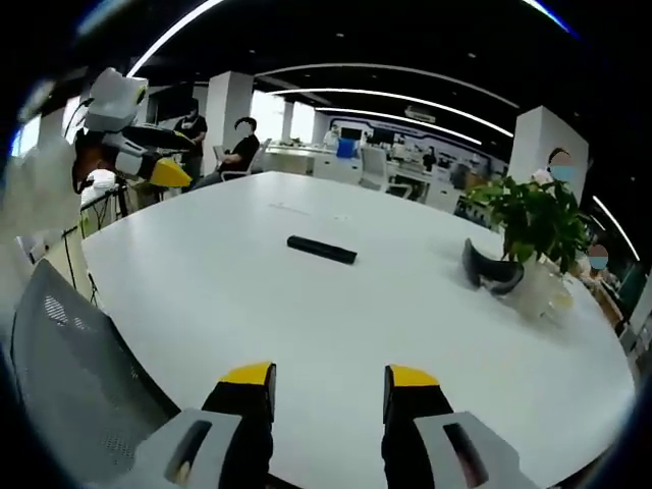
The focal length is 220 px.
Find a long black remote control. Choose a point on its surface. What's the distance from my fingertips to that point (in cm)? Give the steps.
Where the fingertips would meet: at (345, 348), depth: about 12.8 cm
Long black remote control: at (318, 249), depth: about 44.7 cm
Ahead = object depth - fingertip depth = 44.7 - 12.8 = 31.9 cm
Right of the fingertips: about -3.0 cm
Down from the fingertips: about -8.0 cm
Total distance = sqrt(ahead^2 + right^2 + down^2) = sqrt(31.9^2 + (-3.0)^2 + (-8.0)^2) = 33.0 cm
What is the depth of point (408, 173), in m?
2.410
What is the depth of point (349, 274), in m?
0.397
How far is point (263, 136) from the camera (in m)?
4.122
